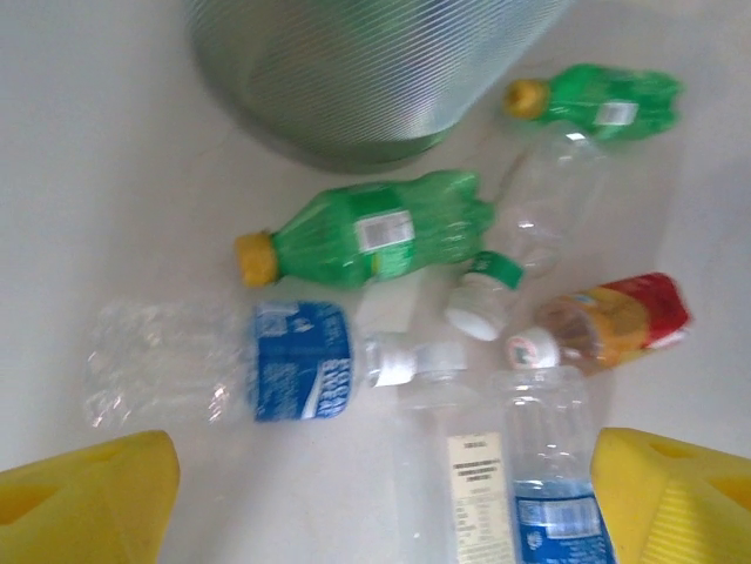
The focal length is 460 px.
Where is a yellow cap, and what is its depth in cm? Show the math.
Pixel: (254, 249)
Opposite edges: (251, 234), (263, 285)
Span in pixels = √((263 − 251)² + (285 − 234)²) = 52 px
Physical span ≈ 2.8 cm
Depth = focal length × physical span / span in pixels = 460 × 2.8 / 52 = 24.8 cm
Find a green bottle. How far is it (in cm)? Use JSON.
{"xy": [358, 234], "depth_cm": 25.2}
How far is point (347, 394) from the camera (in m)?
0.233
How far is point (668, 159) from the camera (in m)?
0.455
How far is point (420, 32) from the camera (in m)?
0.197
